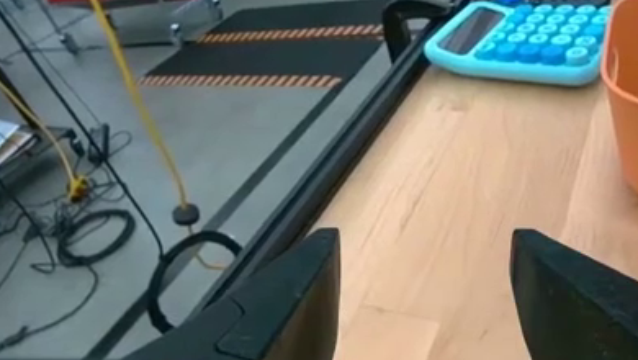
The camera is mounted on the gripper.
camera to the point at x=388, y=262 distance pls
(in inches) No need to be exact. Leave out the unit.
13
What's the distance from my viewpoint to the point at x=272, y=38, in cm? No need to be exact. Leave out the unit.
305
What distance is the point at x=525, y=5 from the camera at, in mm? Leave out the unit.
473
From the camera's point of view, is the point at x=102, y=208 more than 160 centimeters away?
yes
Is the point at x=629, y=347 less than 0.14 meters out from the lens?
yes
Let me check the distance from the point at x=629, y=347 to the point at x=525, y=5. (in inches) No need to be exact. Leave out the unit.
19
